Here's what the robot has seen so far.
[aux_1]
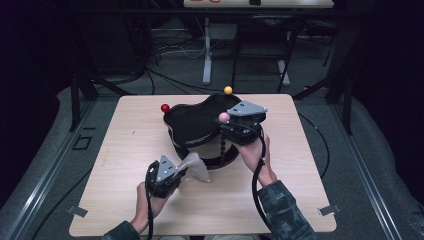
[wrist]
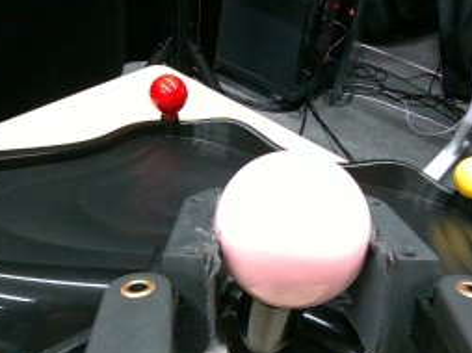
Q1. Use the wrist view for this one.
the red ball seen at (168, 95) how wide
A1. 2.8 cm

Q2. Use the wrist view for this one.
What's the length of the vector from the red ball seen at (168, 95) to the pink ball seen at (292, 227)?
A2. 26.5 cm

